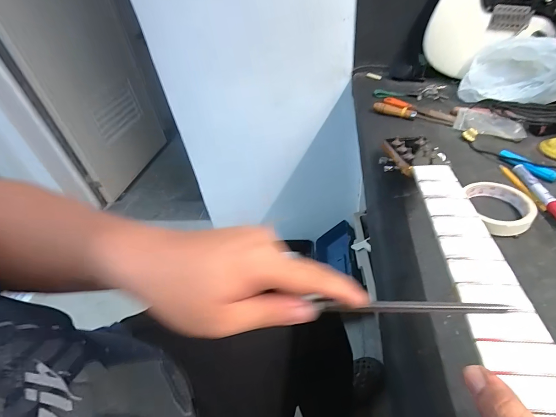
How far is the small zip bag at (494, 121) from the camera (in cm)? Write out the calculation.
Edge pixels: (454, 118), (526, 132)
Physical span ≈ 14.2 cm
Span in pixels = √((526 − 454)² + (132 − 118)²) = 73 px
Focal length ≈ 300 px
Distance = focal length × physical span / span in pixels = 300 × 14.2 / 73 = 58.4 cm
